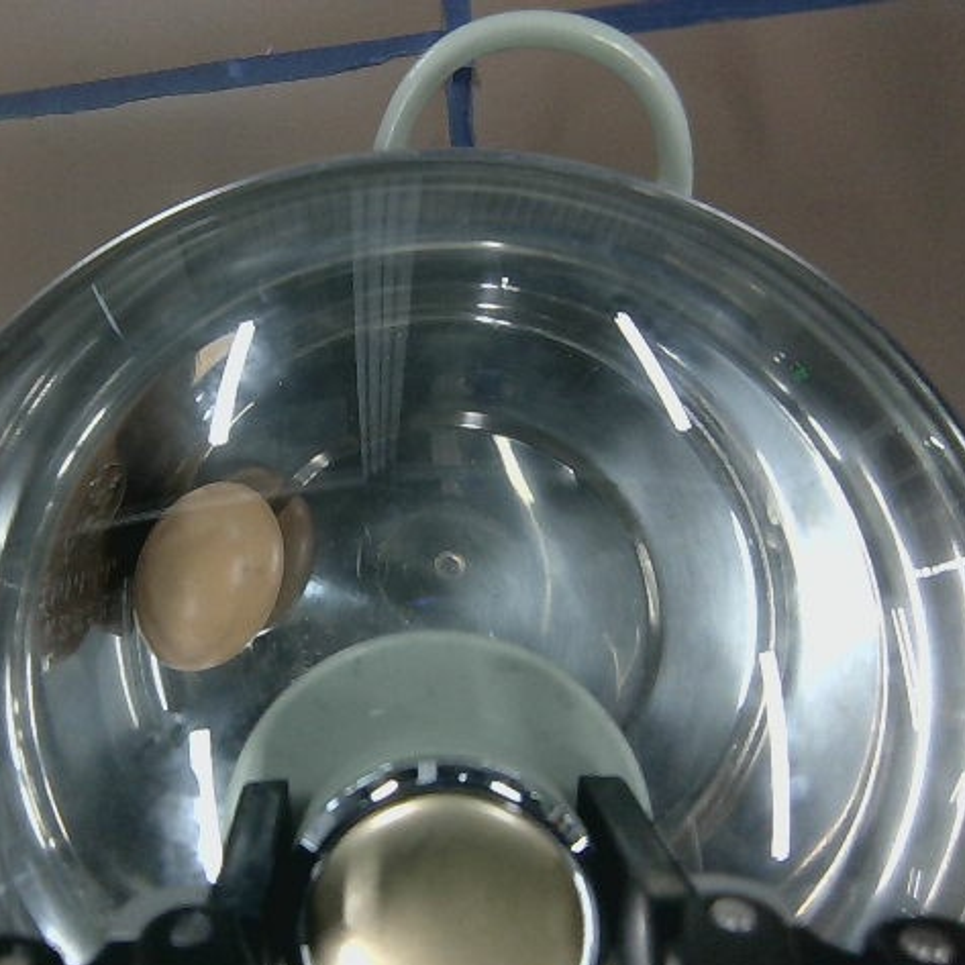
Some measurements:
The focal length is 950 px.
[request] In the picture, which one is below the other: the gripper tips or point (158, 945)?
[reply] Point (158, 945) appears below the gripper tips in the picture.
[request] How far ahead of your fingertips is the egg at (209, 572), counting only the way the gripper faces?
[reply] 11.4 centimetres from the fingertips.
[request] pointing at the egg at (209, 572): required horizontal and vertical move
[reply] Approximately 5.6 centimetres to the left and 2.2 centimetres up.
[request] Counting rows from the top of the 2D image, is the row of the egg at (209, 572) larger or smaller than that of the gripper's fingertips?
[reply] The row number is smaller for the egg at (209, 572).
